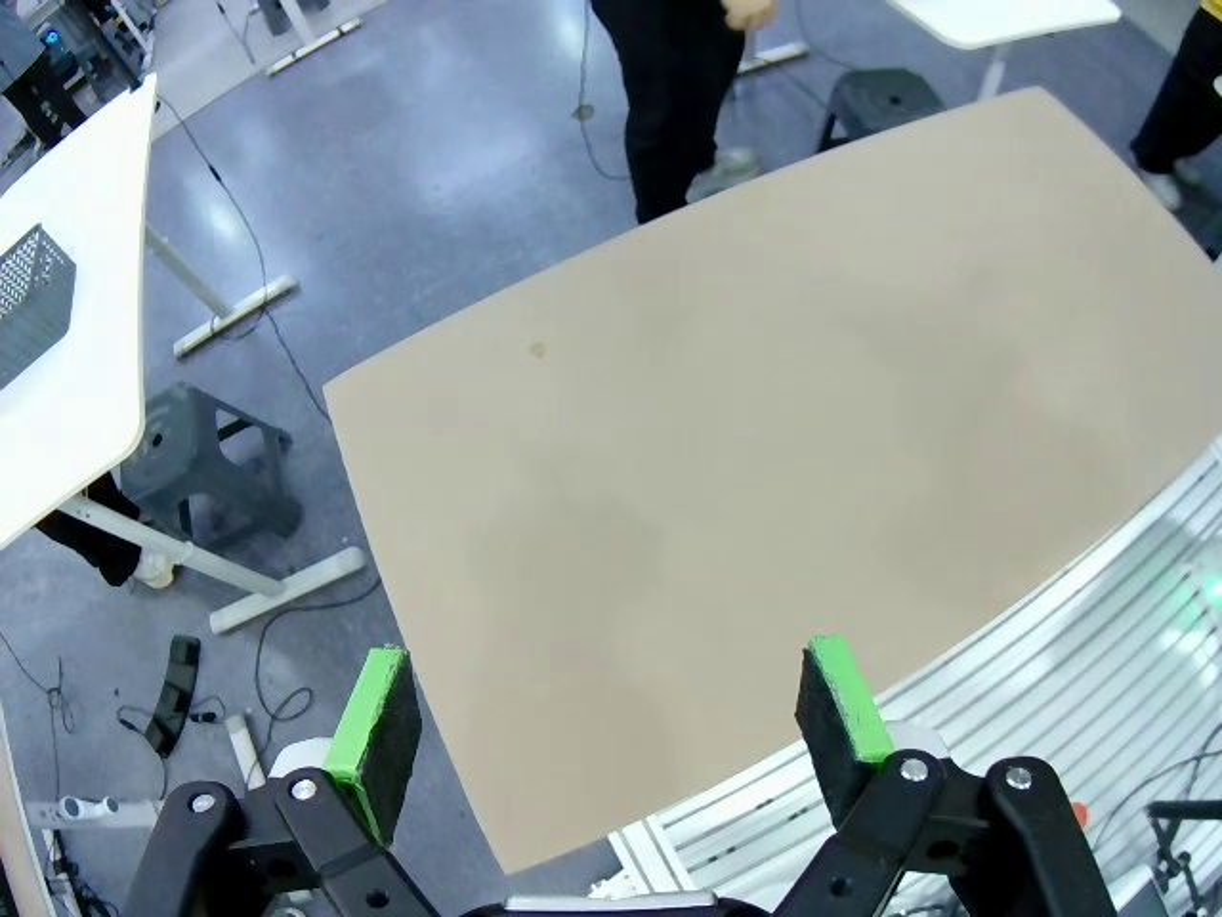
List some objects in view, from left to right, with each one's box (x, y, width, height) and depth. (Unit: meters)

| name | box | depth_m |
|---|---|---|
| gray mesh basket | [0, 225, 74, 163] | 0.910 |
| white table | [0, 76, 365, 556] | 0.882 |
| gray plastic stool | [120, 384, 182, 164] | 1.410 |
| gray plastic stool | [815, 69, 130, 84] | 1.480 |

